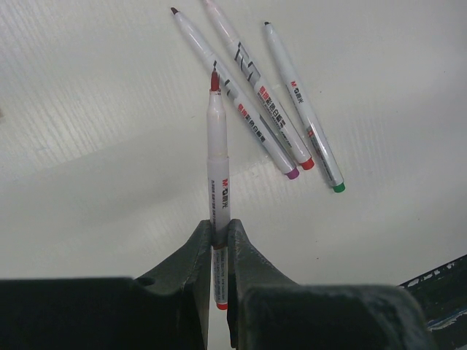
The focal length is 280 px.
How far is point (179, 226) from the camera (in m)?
0.20
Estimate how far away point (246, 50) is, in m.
0.17
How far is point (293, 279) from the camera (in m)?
0.24
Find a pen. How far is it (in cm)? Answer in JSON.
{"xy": [290, 78], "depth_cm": 18.2}
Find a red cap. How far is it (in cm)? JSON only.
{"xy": [307, 165], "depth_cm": 20.1}
